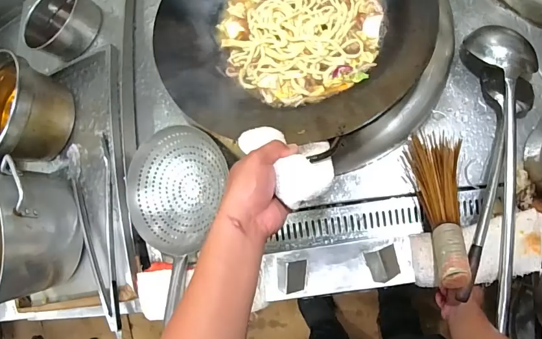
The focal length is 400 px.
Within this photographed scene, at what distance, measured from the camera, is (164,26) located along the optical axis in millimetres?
626

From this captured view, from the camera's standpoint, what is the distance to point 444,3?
0.641 metres

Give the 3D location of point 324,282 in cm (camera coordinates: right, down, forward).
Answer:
(8.8, 18.9, 64.5)

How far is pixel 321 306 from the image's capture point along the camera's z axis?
4.658ft

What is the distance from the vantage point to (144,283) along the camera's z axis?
71.2cm

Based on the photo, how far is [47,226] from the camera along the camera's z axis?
0.751m

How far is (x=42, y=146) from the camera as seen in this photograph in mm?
745

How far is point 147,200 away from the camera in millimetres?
794

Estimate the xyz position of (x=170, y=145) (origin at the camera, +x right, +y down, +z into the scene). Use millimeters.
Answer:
(-200, -52, 781)

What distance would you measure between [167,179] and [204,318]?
0.459 meters

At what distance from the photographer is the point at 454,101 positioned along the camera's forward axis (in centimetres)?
70.3

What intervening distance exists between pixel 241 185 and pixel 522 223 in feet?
1.560

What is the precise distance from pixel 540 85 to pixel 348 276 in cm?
54.8

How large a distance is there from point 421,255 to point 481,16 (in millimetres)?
520

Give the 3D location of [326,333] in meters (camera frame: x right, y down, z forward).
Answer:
(0.183, 0.556, 1.272)

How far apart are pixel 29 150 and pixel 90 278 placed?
0.951ft

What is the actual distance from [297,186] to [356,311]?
1.067m

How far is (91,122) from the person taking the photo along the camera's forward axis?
81.9cm
